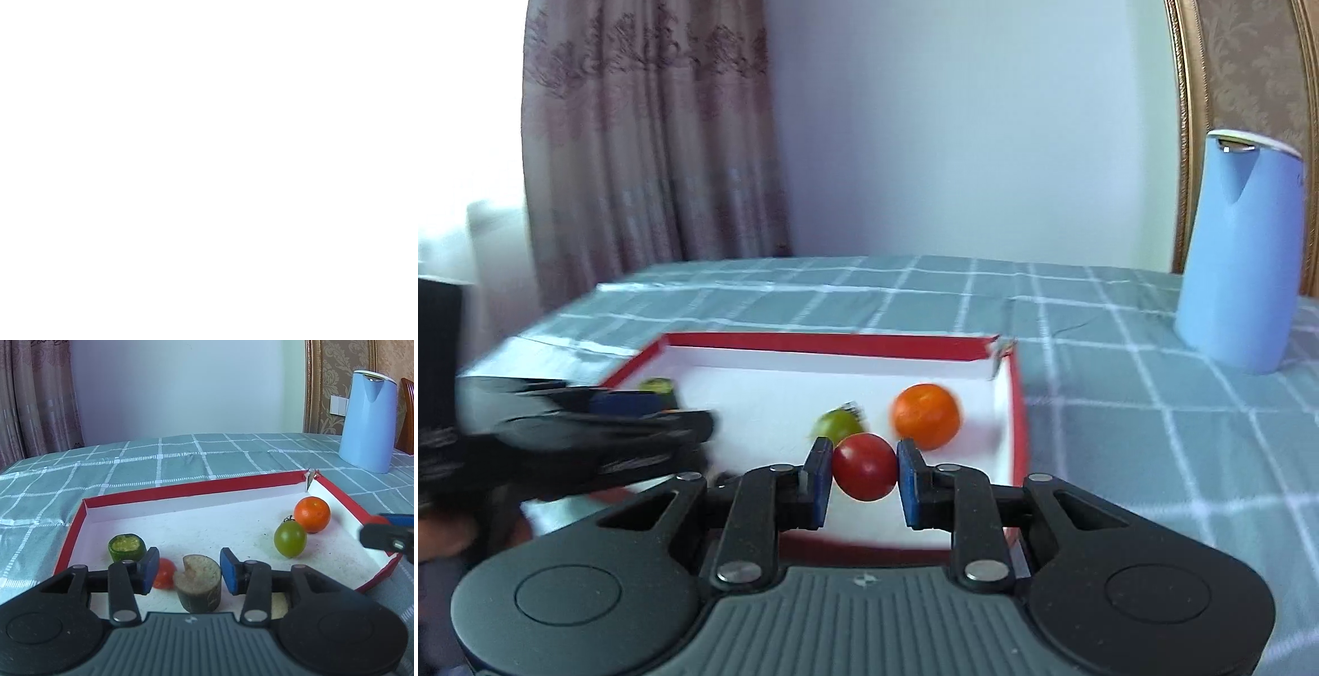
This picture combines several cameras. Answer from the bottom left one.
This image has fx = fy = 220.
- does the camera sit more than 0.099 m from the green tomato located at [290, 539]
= Yes.
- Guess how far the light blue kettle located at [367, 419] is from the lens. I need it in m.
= 0.379
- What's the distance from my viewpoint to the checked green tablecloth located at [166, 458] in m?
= 0.443
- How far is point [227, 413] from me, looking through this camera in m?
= 1.029
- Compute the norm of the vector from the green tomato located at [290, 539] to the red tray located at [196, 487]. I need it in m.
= 0.130
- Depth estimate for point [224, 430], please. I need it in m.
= 1.072
